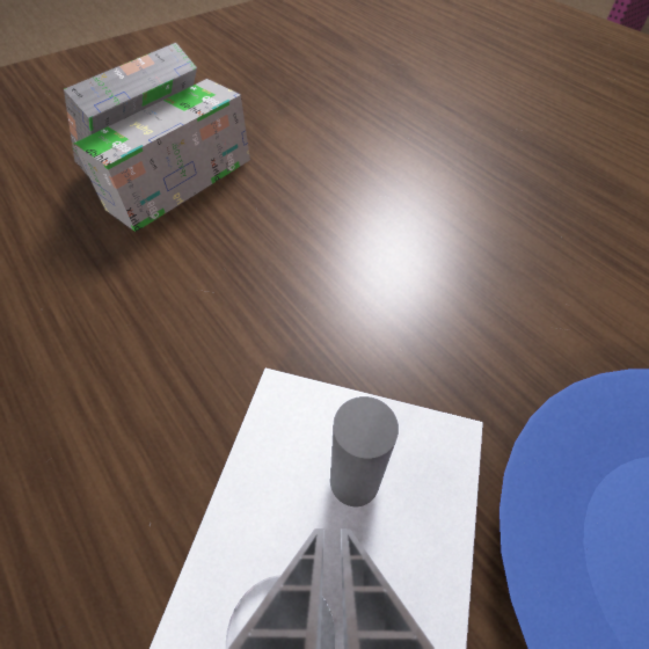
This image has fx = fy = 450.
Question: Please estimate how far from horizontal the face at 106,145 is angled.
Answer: around 0°

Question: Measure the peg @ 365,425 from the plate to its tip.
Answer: around 2.5 inches

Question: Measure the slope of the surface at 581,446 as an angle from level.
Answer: around 21°

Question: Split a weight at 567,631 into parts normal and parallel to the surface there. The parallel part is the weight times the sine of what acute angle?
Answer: around 21°

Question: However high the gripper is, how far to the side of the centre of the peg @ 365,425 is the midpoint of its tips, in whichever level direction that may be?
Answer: around 1.7 inches

